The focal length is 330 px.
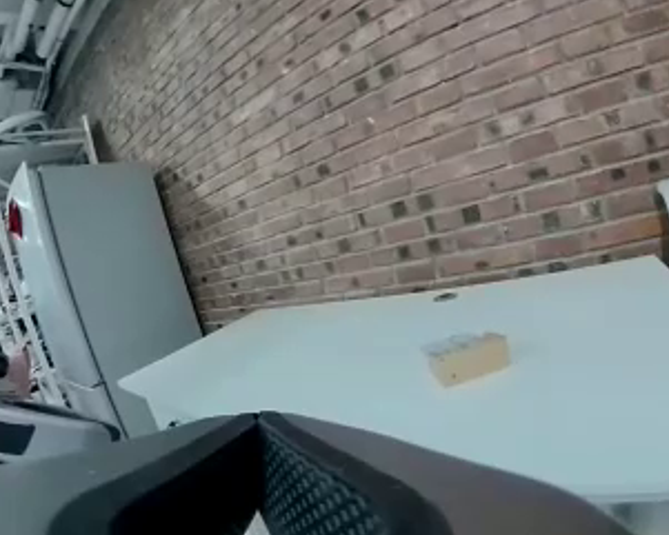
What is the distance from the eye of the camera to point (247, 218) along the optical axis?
1208 millimetres

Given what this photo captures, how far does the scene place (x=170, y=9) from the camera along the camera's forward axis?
1.086m

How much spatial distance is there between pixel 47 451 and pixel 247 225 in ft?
3.713

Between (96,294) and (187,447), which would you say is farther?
(96,294)

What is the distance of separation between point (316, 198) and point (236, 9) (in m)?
0.738

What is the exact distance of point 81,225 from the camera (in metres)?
1.033

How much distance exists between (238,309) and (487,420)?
1.169m

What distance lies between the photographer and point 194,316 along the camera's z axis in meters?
1.436

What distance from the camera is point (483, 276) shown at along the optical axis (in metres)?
0.861

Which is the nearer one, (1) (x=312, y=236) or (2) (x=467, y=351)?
(2) (x=467, y=351)

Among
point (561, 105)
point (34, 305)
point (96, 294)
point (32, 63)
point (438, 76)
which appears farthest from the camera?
point (32, 63)

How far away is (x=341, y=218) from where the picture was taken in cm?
102.0

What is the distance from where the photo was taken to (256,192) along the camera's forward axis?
115.2 cm

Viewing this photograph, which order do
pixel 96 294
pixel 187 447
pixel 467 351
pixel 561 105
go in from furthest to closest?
pixel 96 294
pixel 561 105
pixel 467 351
pixel 187 447

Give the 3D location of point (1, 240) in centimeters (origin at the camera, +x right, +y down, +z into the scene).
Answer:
(-159.8, -11.8, 112.5)

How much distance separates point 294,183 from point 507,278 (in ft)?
2.237

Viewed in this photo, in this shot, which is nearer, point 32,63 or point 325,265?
point 325,265

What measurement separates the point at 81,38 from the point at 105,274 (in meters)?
1.740

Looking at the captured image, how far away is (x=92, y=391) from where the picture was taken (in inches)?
39.76

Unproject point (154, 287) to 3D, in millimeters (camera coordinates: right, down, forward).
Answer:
(-756, 91, 1278)

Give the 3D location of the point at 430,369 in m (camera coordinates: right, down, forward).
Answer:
(0.152, 0.159, 0.522)

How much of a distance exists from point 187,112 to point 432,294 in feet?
3.792

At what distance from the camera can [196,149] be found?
4.080ft
